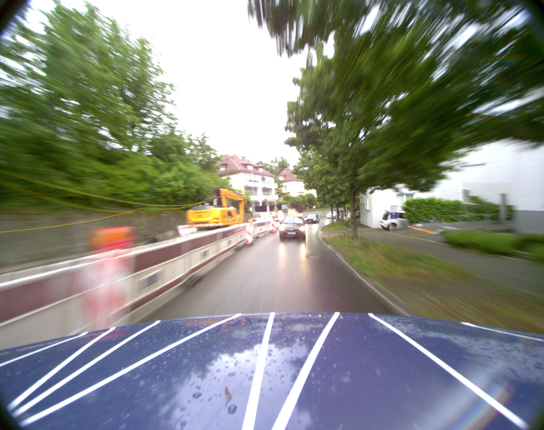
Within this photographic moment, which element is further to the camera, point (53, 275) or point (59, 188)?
point (59, 188)

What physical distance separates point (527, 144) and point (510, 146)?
821 mm

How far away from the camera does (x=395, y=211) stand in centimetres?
1236

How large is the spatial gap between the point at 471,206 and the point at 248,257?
13.5m

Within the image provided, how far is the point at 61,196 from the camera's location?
30.0 ft

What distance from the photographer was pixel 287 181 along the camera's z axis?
55.5 metres

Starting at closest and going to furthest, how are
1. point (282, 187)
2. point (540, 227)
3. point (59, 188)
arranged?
point (540, 227)
point (59, 188)
point (282, 187)

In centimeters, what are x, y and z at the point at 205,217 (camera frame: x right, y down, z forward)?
(-415, 2, 1166)

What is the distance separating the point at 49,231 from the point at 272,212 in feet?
100

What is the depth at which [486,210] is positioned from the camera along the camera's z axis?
36.6 ft

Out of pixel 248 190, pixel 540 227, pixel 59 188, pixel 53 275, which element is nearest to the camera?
pixel 53 275

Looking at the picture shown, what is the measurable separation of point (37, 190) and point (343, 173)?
13.1m

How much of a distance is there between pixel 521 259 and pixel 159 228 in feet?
58.9

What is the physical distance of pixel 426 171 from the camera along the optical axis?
5.34 m

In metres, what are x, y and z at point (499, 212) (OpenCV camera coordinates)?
(13.08, -0.26, 11.04)

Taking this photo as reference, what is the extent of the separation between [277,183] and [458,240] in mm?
40713

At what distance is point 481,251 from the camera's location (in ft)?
19.6

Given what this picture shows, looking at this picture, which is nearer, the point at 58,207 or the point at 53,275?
the point at 53,275

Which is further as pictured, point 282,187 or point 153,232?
point 282,187

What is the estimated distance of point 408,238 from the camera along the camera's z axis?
32.9ft

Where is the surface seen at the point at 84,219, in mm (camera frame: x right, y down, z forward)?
(-9608, 128, 9737)

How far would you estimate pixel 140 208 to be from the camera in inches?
533

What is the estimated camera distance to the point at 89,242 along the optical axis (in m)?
9.69
